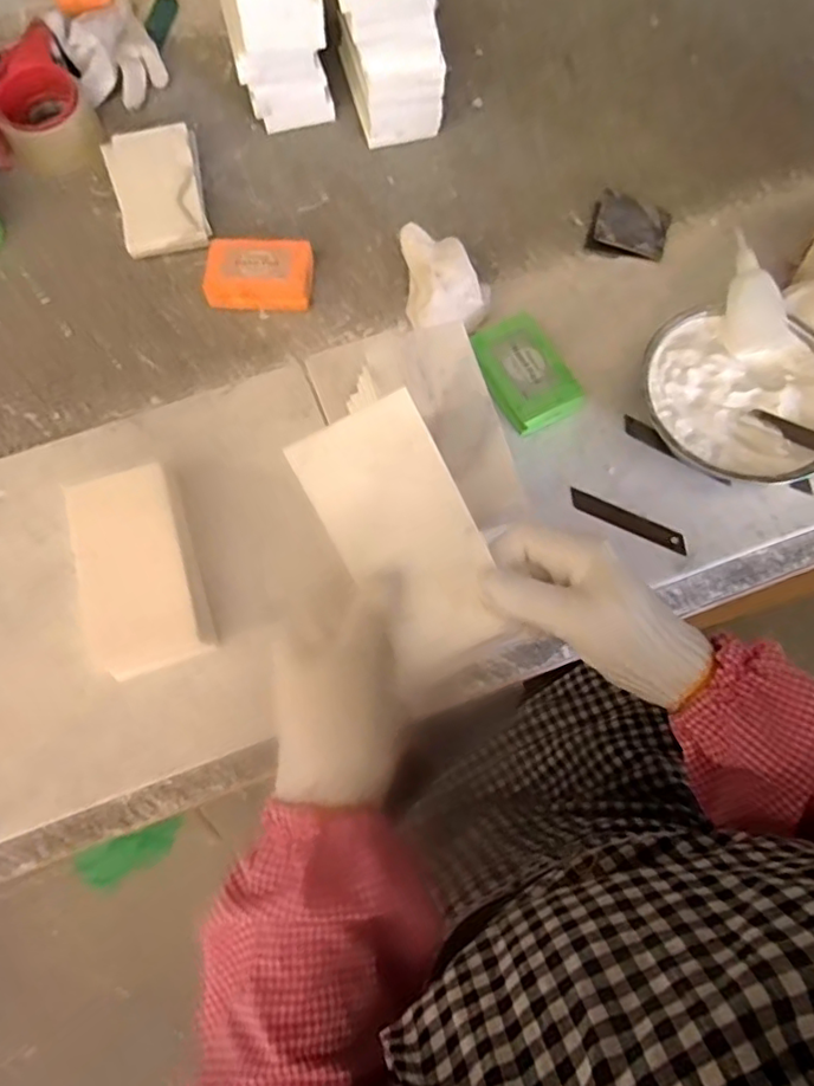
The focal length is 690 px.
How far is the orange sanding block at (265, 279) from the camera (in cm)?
63.7
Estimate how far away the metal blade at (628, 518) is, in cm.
55.8
